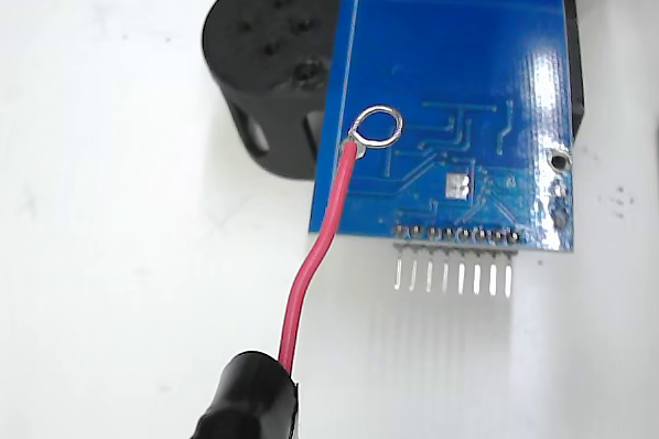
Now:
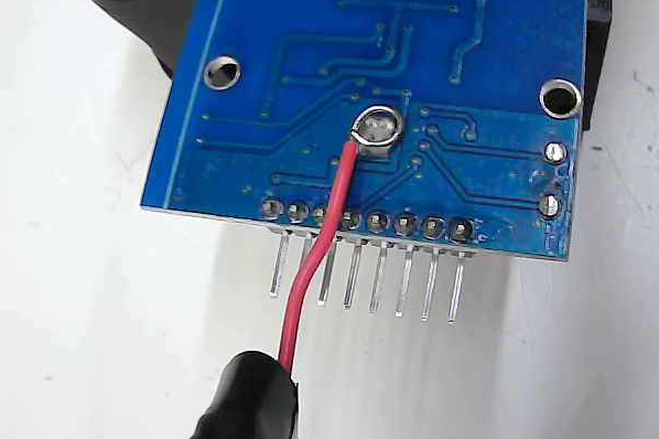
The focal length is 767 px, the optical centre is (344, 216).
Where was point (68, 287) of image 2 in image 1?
[174, 316]
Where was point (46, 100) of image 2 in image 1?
[136, 172]
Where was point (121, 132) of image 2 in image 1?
[209, 198]
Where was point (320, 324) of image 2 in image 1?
[383, 328]
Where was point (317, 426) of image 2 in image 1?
[387, 398]
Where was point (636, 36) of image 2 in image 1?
[585, 122]
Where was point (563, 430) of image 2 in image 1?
[558, 385]
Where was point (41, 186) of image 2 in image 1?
[140, 240]
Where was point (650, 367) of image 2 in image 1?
[612, 340]
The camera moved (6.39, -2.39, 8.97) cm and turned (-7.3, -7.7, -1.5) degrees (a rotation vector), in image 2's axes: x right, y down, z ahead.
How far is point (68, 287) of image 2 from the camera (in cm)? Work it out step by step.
Same point in image 1: (174, 316)
Lens distortion: too large to triangulate
Estimated depth ≈ 24.5 cm
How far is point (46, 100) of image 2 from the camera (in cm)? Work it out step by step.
Same point in image 1: (136, 172)
Lens distortion: too large to triangulate
Estimated depth ≈ 27.0 cm
